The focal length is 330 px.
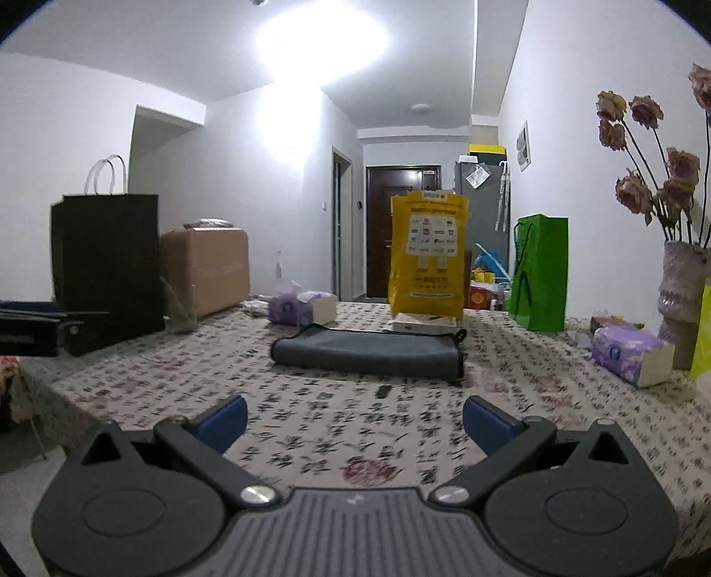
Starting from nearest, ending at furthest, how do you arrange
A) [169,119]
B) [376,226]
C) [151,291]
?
[151,291]
[169,119]
[376,226]

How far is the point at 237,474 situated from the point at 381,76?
376.9 cm

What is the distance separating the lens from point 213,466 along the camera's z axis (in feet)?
0.21

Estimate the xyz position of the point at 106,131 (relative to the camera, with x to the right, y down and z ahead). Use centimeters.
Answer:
(-222.1, -168.5, 193.8)

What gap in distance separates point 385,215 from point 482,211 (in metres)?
2.14

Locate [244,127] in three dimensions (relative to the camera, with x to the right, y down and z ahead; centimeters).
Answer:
(-121.4, -209.9, 300.5)

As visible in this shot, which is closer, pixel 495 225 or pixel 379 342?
pixel 379 342

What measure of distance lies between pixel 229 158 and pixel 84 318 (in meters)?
3.27

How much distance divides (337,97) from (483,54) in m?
1.98

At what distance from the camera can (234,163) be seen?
3.11 metres

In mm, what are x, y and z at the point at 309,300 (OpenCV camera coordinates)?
(-100, -44, 703)

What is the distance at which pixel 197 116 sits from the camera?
3.01 meters

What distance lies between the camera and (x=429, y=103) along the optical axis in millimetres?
3383

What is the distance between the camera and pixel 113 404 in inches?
13.39

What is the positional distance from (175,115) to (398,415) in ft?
12.73

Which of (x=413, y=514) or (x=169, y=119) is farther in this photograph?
(x=169, y=119)

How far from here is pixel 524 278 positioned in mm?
736

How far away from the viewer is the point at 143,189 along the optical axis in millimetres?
3469

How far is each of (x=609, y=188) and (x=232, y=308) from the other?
1354mm

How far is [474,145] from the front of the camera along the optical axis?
3.04 metres

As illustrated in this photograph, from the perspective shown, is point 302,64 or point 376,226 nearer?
point 302,64

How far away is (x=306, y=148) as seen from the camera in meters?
3.00

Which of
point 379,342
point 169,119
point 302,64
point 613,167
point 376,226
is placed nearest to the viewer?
point 379,342
